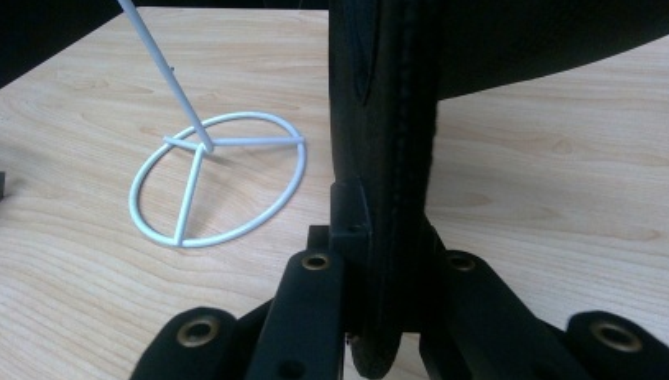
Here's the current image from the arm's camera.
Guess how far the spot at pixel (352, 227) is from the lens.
8.2cm
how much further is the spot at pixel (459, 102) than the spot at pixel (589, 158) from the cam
5.7cm
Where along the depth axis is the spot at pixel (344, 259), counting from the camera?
7.8cm
